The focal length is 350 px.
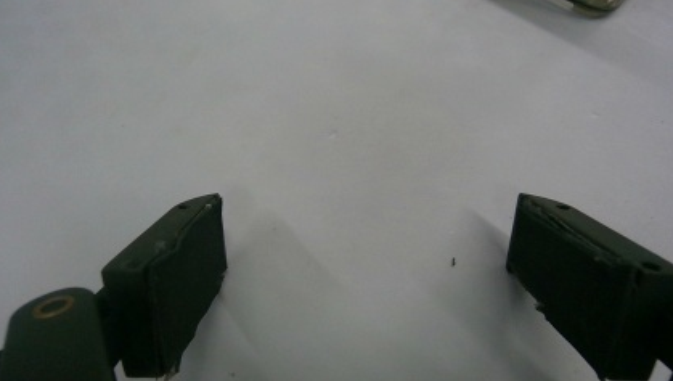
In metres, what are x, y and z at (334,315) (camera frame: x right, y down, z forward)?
(0.000, 0.034, 0.095)

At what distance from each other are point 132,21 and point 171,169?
0.081 m

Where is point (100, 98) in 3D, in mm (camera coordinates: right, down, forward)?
(-89, -35, 130)

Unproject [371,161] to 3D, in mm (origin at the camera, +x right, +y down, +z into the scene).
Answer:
(12, -10, 117)

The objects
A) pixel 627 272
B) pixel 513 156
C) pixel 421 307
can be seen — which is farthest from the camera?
pixel 513 156

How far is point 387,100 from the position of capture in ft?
0.421

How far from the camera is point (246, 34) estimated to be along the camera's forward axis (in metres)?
0.145

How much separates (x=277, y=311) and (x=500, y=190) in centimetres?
7.8

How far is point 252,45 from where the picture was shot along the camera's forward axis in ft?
0.464

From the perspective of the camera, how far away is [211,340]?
0.093 metres

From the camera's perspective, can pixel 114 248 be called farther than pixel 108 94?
No

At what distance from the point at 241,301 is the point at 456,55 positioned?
0.393ft

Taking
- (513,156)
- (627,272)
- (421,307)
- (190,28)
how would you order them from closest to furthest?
(627,272), (421,307), (513,156), (190,28)

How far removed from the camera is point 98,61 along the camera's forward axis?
0.139 m

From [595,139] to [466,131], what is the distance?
0.044 m

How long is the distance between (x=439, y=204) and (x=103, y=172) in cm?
11.1

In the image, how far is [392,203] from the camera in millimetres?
110

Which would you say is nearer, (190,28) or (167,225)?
(167,225)

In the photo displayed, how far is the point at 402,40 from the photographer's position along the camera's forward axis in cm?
14.2

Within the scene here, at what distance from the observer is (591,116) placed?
125mm

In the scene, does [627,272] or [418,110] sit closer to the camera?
[627,272]

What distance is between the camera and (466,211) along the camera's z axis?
4.28 inches

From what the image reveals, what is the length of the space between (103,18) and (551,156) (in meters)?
0.188
